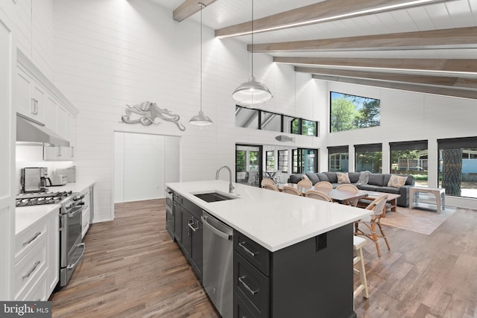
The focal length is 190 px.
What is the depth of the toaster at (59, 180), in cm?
334.0
